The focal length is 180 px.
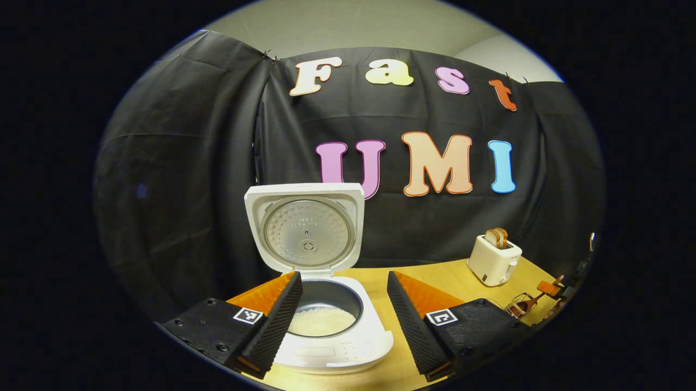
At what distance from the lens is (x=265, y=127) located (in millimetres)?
669

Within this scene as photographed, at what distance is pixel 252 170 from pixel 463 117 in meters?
0.986

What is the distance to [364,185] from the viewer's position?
71.4cm

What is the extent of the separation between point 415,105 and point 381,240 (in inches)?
27.31

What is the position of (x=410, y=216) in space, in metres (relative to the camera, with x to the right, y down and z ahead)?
(0.275, 0.091, 0.706)

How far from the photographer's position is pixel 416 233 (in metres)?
0.717

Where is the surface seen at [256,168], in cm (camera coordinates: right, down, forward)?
(-40.7, -15.1, 69.8)

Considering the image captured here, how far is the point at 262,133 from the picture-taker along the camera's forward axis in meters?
0.677

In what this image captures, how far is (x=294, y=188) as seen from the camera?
29.7cm

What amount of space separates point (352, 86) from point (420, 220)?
76.1 centimetres

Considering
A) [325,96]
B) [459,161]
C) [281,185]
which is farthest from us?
[325,96]

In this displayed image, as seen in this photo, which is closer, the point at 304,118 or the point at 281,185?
the point at 281,185

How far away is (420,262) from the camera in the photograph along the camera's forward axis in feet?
2.416

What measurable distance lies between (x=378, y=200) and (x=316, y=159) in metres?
0.338

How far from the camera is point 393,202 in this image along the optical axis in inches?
27.72

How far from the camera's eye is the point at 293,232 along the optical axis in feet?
1.094

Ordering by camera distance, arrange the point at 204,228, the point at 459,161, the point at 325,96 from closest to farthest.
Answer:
1. the point at 204,228
2. the point at 459,161
3. the point at 325,96

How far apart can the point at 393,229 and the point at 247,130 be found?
82.4 centimetres

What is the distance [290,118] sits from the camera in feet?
2.353

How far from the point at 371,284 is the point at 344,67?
1.119 metres

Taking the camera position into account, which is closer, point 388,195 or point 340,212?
point 340,212

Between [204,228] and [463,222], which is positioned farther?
[463,222]

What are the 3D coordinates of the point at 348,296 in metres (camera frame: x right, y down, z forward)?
(0.005, 0.253, 0.336)
